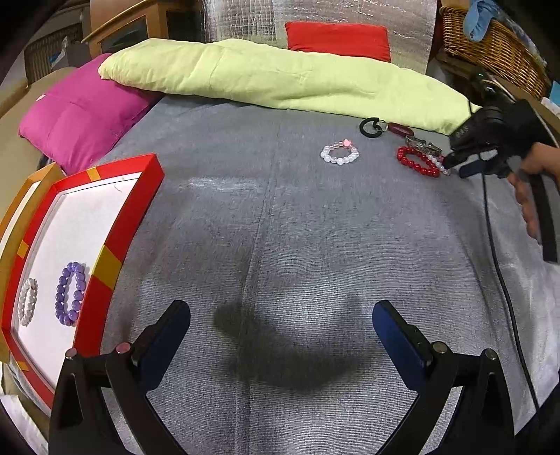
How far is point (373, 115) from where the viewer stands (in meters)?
0.312

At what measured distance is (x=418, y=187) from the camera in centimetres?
20.2

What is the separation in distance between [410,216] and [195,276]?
0.194 m

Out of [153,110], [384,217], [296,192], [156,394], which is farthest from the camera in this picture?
[153,110]

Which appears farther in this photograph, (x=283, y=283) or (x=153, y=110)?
(x=153, y=110)

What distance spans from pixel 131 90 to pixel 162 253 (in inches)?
16.43

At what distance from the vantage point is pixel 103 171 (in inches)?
7.89

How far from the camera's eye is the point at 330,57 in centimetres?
29.5

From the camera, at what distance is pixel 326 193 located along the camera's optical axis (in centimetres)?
19.6

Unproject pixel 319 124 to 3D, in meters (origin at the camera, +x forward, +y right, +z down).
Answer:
(0.288, 0.061, -0.174)

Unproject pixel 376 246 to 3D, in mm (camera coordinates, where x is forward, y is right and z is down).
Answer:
(158, 77, 5)

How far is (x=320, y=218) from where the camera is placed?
177mm

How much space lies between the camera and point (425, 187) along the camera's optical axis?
20.3 centimetres

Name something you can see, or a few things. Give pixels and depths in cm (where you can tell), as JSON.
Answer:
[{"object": "yellow-green quilt", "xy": [280, 77], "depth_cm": 28.3}, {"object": "wicker basket", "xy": [496, 46]}, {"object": "pink bead", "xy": [348, 143], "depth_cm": 24.3}, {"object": "black cable", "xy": [492, 247]}, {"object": "magenta pillow", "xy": [81, 118]}, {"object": "red-framed tray", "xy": [118, 224], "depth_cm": 14.2}]

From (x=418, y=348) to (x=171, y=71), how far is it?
0.471 metres

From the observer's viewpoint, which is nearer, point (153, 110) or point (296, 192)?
point (296, 192)

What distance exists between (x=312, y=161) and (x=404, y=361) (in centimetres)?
21.1

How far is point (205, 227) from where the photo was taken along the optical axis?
0.569ft
